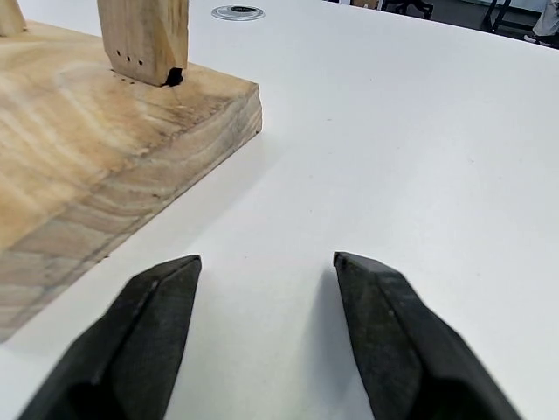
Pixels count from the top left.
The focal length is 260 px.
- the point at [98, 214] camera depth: 0.10m.
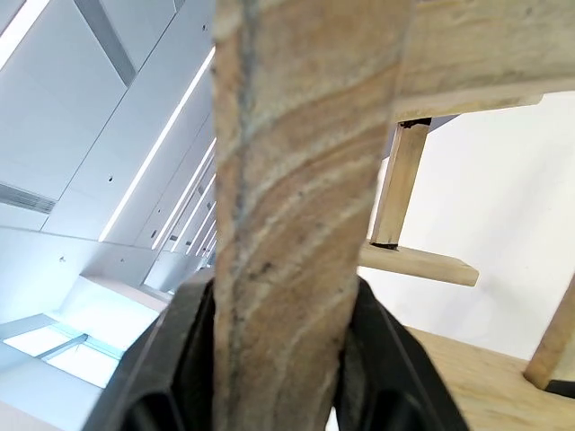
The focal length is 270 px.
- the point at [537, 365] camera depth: 0.12m.
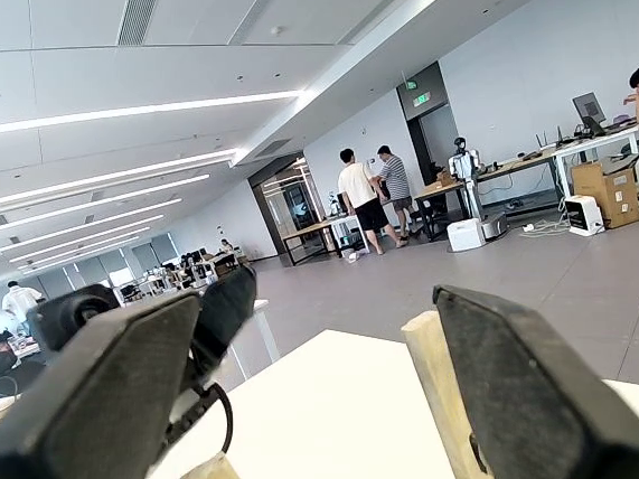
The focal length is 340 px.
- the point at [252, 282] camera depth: 0.19m.
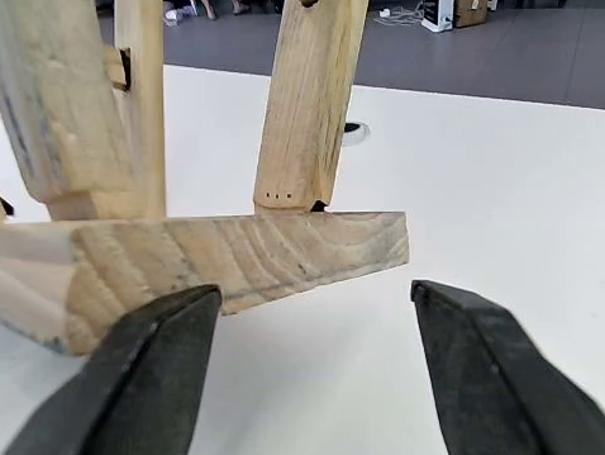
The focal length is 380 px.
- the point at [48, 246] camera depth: 0.08m.
